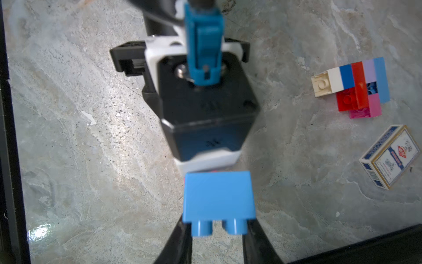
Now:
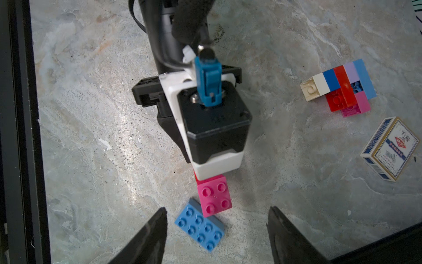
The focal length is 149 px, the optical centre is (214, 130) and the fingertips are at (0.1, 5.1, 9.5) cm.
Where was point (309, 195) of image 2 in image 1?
[301, 194]
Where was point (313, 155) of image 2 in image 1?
[312, 154]
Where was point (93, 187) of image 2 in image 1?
[74, 164]
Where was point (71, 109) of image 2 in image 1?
[48, 73]
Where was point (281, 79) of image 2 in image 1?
[291, 68]
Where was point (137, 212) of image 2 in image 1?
[122, 194]
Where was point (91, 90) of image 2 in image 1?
[73, 52]
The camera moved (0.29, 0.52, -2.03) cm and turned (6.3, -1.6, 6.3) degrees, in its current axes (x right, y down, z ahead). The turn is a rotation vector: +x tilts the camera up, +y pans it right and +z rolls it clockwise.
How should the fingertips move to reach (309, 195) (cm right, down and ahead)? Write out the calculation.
Match in image 1: (301, 194)
Lens distortion: small
With the camera's turn undone = (301, 194) rotated by (-6.3, 1.6, -6.3) degrees = (319, 205)
Parallax in x = 319 − 309 = 10 px
Pixels from centre = 319 − 214 = 105 px
Depth = (focal length × move right − pixels from centre × move ahead) ÷ parallax = (149 × 0.29 − 105 × (-2.03)) ÷ 10 = (43.21 − (-213.15)) ÷ 10 = 256.36 ÷ 10 = 25.6 cm
Right of the camera ≈ 16.3 cm
Down from the camera ≈ 10.5 cm
From the fingertips = (right, down, depth) − fingertips = (16.3, 10.5, 25.6) − (0.1, 5.1, 9.5) = (16.2, 5.4, 16.1) cm
Is that point where the fingertips would close? no
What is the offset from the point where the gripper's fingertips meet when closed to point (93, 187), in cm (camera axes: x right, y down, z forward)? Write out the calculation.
Match in image 1: (74, 164)
Lens distortion: small
With the camera's turn undone = (74, 164) rotated by (-6.3, 1.6, -6.3) degrees = (82, 196)
Parallax in x = 82 − 93 = -11 px
Pixels from centre = 82 − 214 = -132 px
Depth = (focal length × move right − pixels from centre × move ahead) ÷ parallax = (149 × 0.29 − (-132) × (-2.03)) ÷ (-11) = (43.21 − 267.96) ÷ (-11) = -224.75 ÷ (-11) = 20.4 cm
Right of the camera ≈ -16.9 cm
Down from the camera ≈ 7.5 cm
From the fingertips = (right, down, depth) − fingertips = (-16.9, 7.5, 20.4) − (0.1, 5.1, 9.5) = (-17.0, 2.4, 10.9) cm
Is that point where the fingertips would close? no
